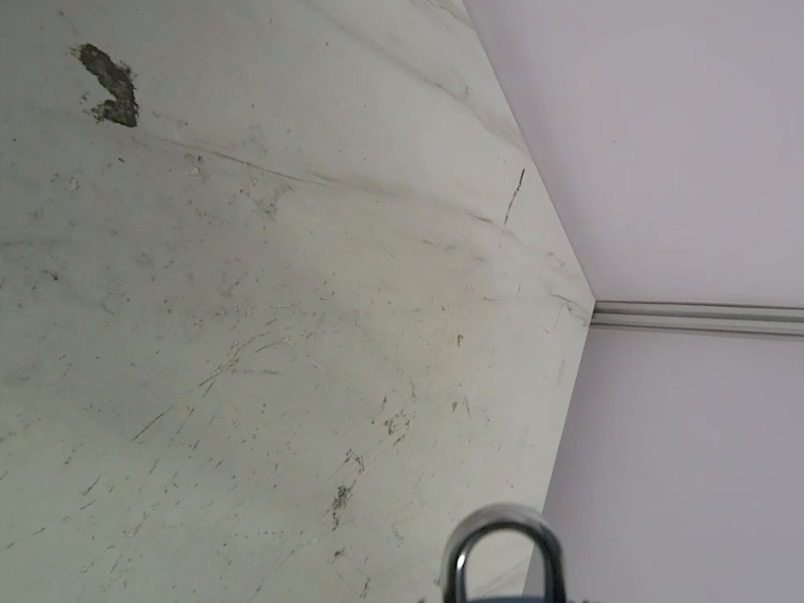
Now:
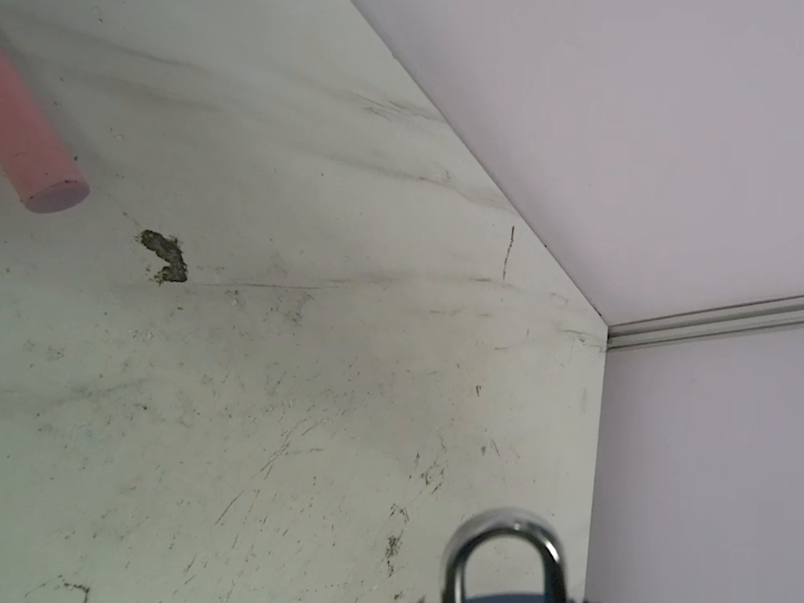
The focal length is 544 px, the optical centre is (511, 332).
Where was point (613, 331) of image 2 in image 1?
[600, 306]
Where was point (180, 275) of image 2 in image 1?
[128, 117]
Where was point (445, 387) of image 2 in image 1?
[426, 329]
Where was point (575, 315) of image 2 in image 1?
[567, 281]
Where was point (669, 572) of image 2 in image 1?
[617, 563]
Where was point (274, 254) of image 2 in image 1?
[254, 125]
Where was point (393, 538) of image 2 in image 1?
[343, 488]
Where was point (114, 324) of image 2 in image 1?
[26, 158]
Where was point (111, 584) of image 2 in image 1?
out of view
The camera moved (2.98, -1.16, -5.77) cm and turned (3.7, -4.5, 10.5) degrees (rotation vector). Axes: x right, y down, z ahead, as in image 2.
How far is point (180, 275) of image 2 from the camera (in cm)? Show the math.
In image 1: (128, 117)
Lens distortion: small, but non-square pixels can throw off triangulation
Depth: about 31.9 cm
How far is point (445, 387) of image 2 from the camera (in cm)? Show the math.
In image 1: (426, 329)
Lens distortion: small
With the camera's turn undone = (426, 329) rotated by (-3.7, 4.5, -10.5) degrees = (473, 375)
Disparity in x = 473 - 445 = 28 px
Pixels from centre = 473 - 511 = -38 px
Depth = (focal length * move right - pixels from centre * move ahead) / disparity = (544 * 2.98 - (-38) * (-5.77)) / 28 = (1621.12 - 219.26) / 28 = 1401.86 / 28 = 50.1 cm
